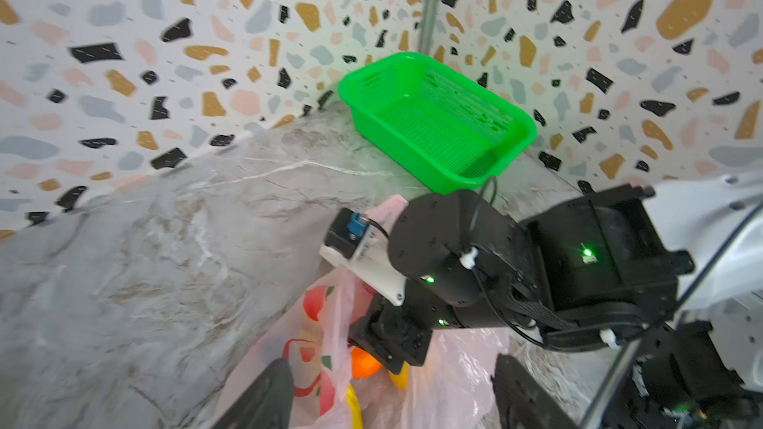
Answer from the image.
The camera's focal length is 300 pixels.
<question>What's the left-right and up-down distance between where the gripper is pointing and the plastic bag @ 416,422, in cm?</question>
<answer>right: 2.3 cm, down: 21.4 cm</answer>
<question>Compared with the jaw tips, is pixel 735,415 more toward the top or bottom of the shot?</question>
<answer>bottom</answer>
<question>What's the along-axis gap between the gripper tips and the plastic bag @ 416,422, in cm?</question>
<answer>about 10.8 cm</answer>
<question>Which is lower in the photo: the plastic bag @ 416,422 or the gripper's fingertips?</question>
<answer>the plastic bag @ 416,422</answer>
